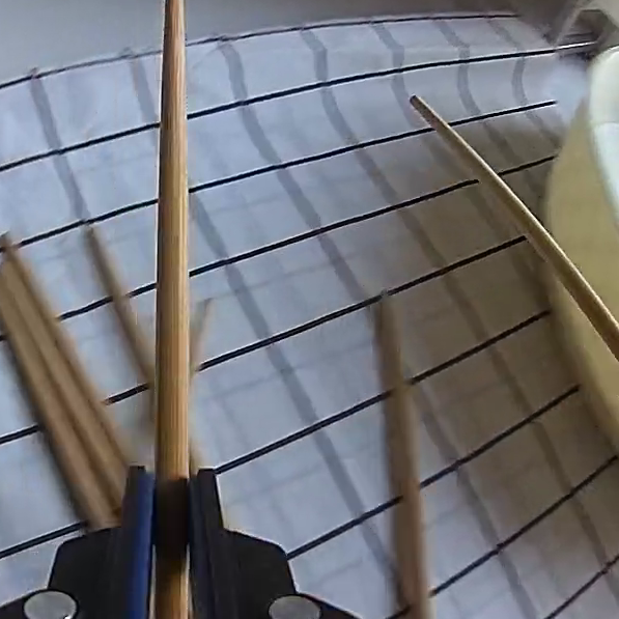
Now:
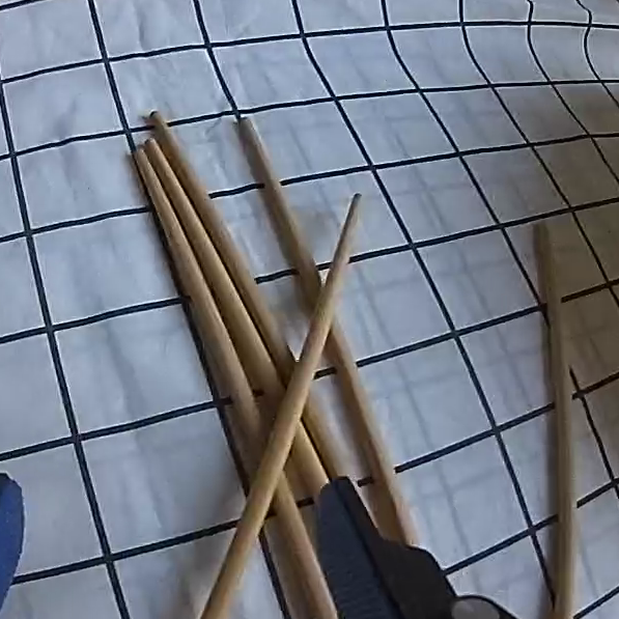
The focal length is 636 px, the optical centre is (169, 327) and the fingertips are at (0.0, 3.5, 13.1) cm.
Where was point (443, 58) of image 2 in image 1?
[303, 126]
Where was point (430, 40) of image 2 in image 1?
[289, 109]
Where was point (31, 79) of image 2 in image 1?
out of view
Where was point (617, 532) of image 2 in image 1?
[505, 596]
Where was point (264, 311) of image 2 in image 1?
[116, 431]
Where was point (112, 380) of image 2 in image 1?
out of view
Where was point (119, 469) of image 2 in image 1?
out of view
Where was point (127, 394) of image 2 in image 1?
out of view
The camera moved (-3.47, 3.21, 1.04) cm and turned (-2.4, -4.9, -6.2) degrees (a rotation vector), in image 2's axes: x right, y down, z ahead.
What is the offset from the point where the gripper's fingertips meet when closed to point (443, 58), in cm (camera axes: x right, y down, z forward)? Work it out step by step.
Match in image 1: (303, 126)
Lens distortion: too large to triangulate
Estimated depth ≈ 27.9 cm
Right of the camera ≈ 13.8 cm
Down from the camera ≈ -13.6 cm
From the fingertips = (right, down, depth) − fingertips = (13.8, -13.6, 27.9) − (0.0, 3.5, 13.1) = (13.8, -17.1, 14.8) cm
Between the fingers? no
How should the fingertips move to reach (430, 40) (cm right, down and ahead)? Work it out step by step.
Match in image 1: (289, 109)
Lens distortion: too large to triangulate
Estimated depth ≈ 27.9 cm
Right of the camera ≈ 13.2 cm
Down from the camera ≈ -14.5 cm
From the fingertips = (right, down, depth) − fingertips = (13.2, -14.5, 27.9) − (0.0, 3.5, 13.1) = (13.2, -18.0, 14.8) cm
Between the fingers? no
